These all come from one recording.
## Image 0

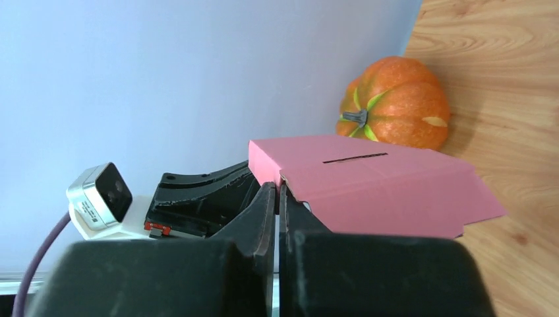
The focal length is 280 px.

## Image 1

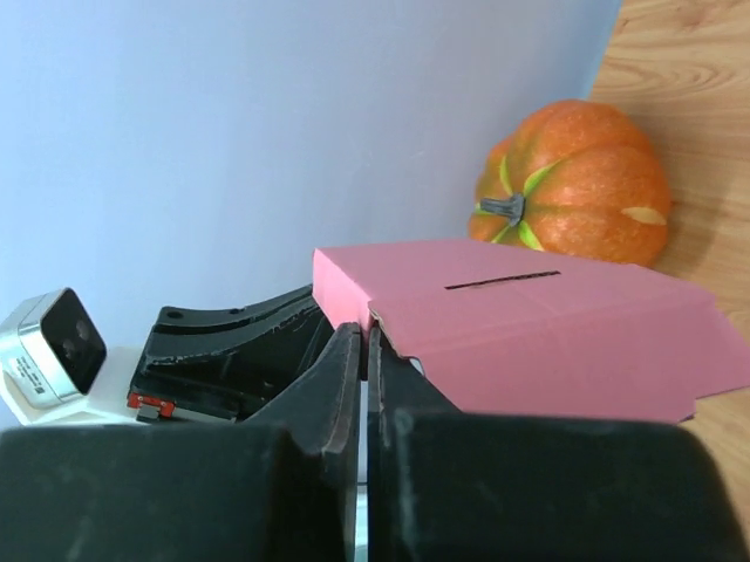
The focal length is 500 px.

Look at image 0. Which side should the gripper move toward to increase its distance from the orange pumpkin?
Left
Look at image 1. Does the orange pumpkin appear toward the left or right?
Right
